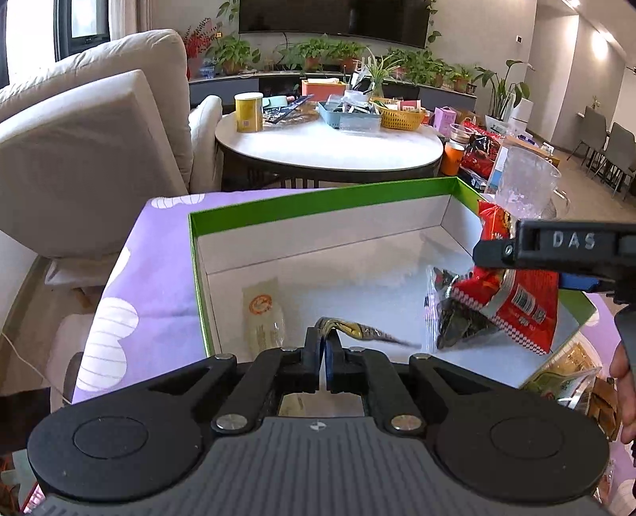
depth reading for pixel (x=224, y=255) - 24.6 cm
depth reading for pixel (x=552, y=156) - 211.9 cm
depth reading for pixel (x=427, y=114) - 210.8 cm
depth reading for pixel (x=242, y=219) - 23.1 cm
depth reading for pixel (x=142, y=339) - 20.0 cm
